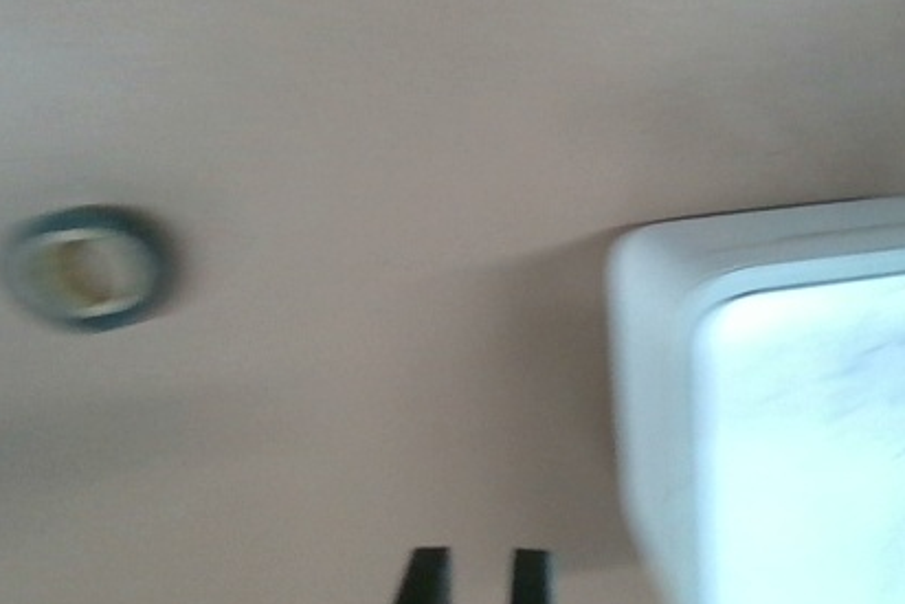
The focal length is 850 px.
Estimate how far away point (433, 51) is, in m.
0.334
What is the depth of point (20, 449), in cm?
35.7
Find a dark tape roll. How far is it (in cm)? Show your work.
Location: (88, 264)
Edge pixels: (86, 207), (86, 332)
Apparent size = 332 - 207 = 125 px
Actual size ≈ 5.1 cm
Depth = focal length * actual size / apparent size = 850 * 5.1 / 125 = 34.7 cm
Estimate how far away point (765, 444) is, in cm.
26.1
